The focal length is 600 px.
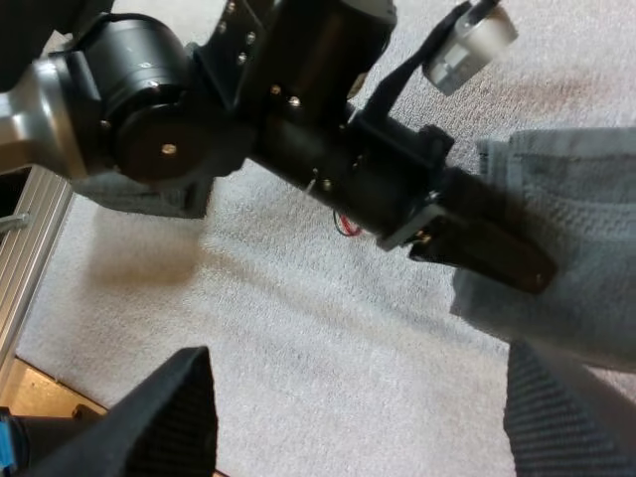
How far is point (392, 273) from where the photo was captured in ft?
1.476

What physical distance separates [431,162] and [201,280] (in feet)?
0.998

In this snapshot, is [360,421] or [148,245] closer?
[360,421]

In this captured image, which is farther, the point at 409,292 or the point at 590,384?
the point at 409,292

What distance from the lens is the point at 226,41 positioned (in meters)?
0.266

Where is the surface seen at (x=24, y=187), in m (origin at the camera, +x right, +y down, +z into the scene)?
(-0.353, -0.071, 0.717)

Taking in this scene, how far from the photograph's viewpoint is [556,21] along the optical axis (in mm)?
441

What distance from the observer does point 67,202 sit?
677 millimetres

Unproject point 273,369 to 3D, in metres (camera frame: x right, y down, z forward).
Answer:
(-0.041, 0.096, 0.479)

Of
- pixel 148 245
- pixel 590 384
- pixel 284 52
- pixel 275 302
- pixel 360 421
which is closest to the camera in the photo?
pixel 590 384

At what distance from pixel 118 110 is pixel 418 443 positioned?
0.282 m

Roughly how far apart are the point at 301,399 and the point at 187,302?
153mm

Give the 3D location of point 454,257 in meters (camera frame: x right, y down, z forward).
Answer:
(0.068, 0.005, 0.318)

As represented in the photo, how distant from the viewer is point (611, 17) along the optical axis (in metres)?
0.421

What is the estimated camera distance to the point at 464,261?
12.53 inches

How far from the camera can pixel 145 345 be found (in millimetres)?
558

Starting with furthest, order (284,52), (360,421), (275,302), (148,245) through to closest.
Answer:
(148,245) > (275,302) > (360,421) > (284,52)

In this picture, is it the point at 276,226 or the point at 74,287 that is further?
the point at 74,287

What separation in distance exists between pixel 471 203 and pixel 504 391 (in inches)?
6.09

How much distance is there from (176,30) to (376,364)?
0.450m

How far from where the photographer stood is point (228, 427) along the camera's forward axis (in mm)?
484

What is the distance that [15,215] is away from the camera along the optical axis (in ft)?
2.261

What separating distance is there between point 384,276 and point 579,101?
0.593 ft
